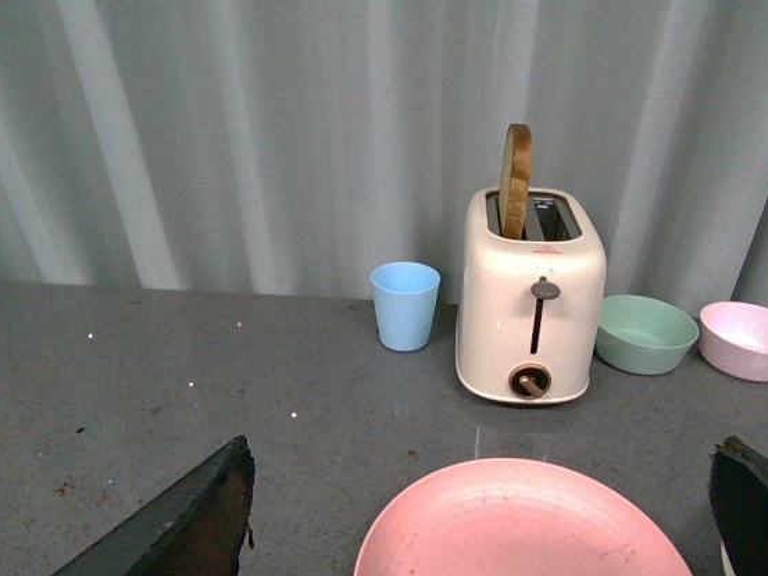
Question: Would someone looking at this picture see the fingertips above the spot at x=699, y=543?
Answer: Yes.

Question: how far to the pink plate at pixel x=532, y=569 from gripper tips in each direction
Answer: 6.6 cm to the right, 27.6 cm down and 18.8 cm forward to reach the pink plate at pixel x=532, y=569.

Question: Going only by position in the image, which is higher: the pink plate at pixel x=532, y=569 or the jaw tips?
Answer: In the image, the jaw tips appear higher than the pink plate at pixel x=532, y=569.

